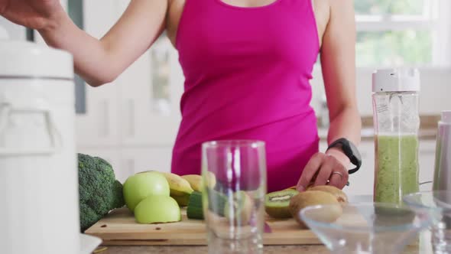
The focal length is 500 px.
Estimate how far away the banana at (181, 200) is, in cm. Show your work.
Endpoints: (171, 196), (190, 195)
True size ≈ 3.6 cm
Apparent size = sqrt((190 - 171)^2 + (196 - 195)^2) = 19 px
Distance from the camera = focal length * true size / apparent size = 500 * 3.6 / 19 = 94.7 cm
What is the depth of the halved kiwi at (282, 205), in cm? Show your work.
Endpoints: (266, 195), (296, 194)
True size ≈ 4.9 cm
Apparent size = sqrt((296 - 266)^2 + (195 - 194)^2) = 30 px
Distance from the camera = focal length * true size / apparent size = 500 * 4.9 / 30 = 81.7 cm
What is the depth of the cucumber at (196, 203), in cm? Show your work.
Endpoints: (194, 191), (196, 219)
True size ≈ 4.7 cm
Apparent size = sqrt((196 - 194)^2 + (219 - 191)^2) = 28 px
Distance from the camera = focal length * true size / apparent size = 500 * 4.7 / 28 = 83.9 cm
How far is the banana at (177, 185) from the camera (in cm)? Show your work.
Endpoints: (162, 173), (193, 191)
True size ≈ 6.8 cm
Apparent size = sqrt((193 - 162)^2 + (191 - 173)^2) = 36 px
Distance from the camera = focal length * true size / apparent size = 500 * 6.8 / 36 = 94.4 cm
